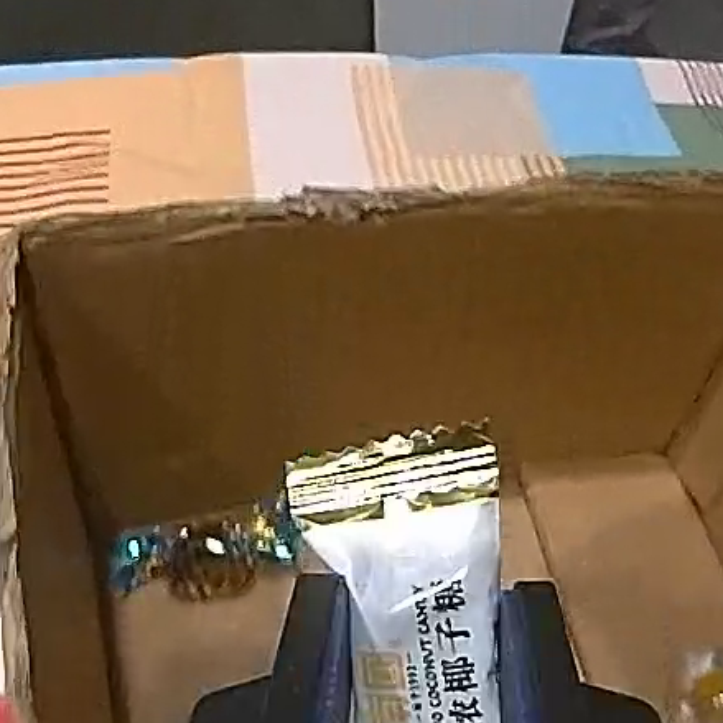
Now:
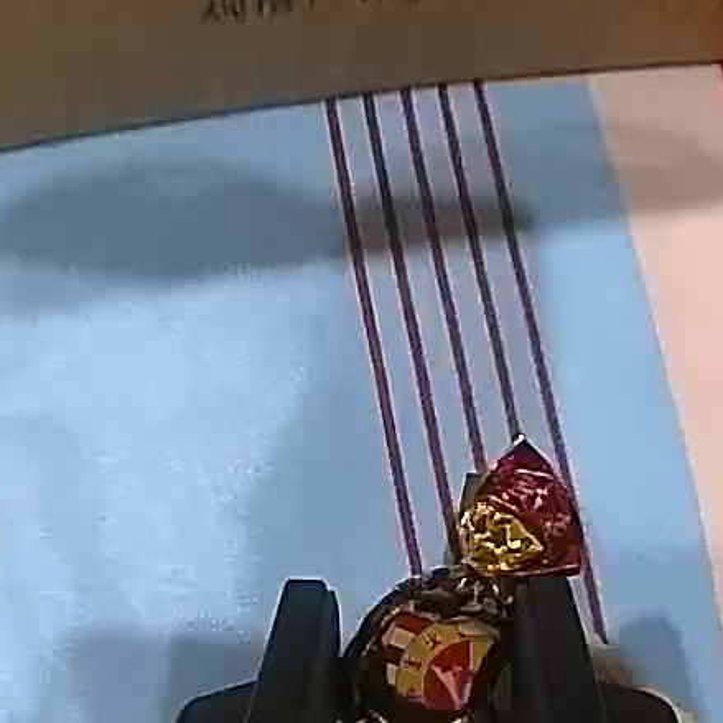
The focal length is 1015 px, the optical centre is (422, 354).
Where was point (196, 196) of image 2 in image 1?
out of view
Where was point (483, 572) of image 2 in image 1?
out of view
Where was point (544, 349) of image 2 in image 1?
out of view
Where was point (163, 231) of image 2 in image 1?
out of view
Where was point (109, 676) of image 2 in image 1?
out of view
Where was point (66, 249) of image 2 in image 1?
out of view
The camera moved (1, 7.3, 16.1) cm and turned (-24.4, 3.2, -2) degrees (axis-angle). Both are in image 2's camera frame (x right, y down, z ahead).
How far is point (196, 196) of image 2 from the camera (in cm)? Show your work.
Same point in image 1: out of view, so can't triangulate
Estimated depth ~ 16.0 cm
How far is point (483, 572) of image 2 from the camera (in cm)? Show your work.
Same point in image 1: out of view, so can't triangulate
Estimated depth ~ 12.8 cm
